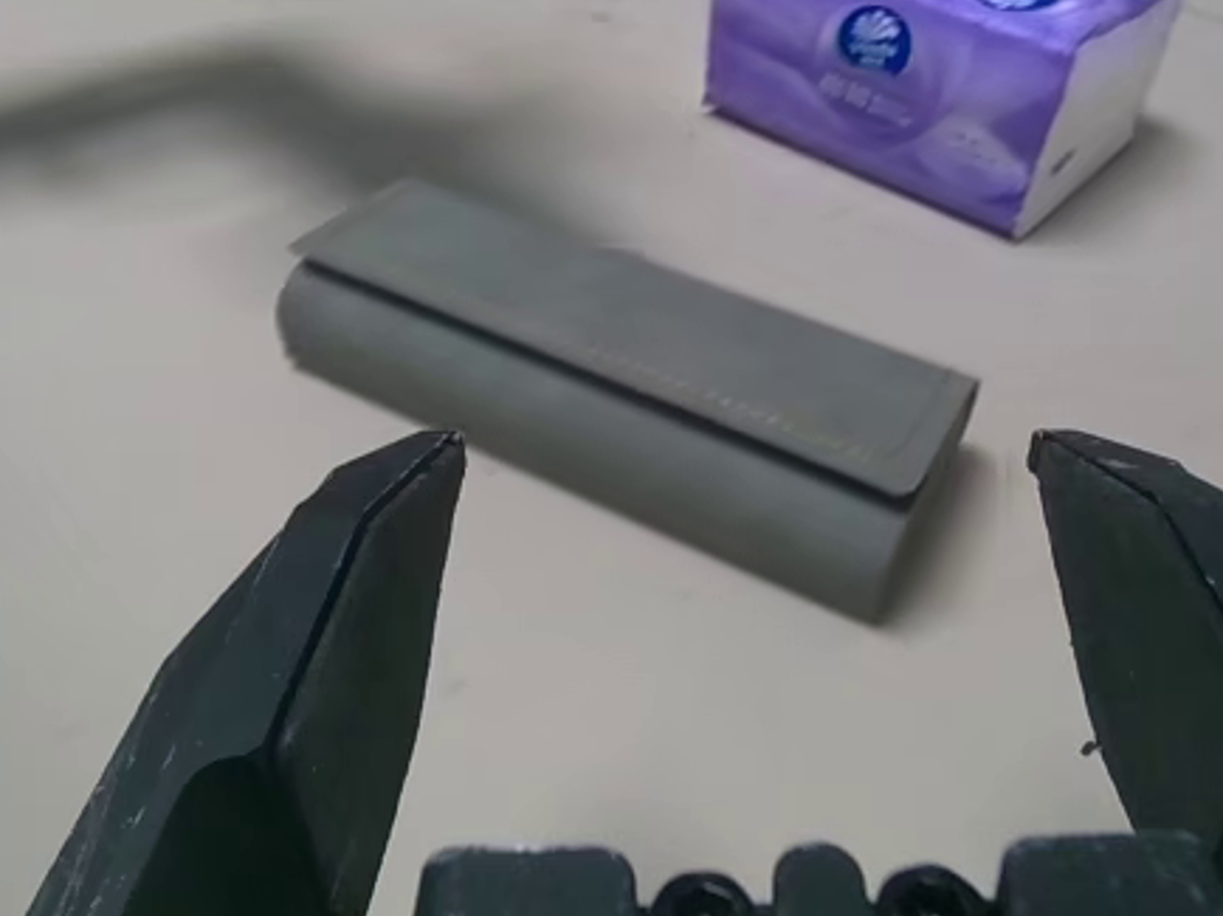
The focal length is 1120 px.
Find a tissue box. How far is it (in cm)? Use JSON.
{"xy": [956, 74], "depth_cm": 31.3}
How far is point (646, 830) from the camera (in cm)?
18.1
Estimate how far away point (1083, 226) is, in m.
0.337
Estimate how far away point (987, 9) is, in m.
0.305
